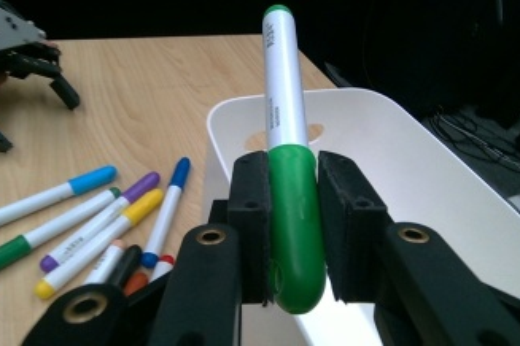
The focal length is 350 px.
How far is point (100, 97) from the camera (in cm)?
46.0
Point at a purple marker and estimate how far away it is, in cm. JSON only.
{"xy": [64, 251], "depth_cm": 28.9}
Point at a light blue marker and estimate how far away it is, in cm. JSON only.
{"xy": [81, 183], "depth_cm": 33.9}
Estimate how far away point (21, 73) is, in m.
0.404
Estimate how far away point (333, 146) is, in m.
0.351
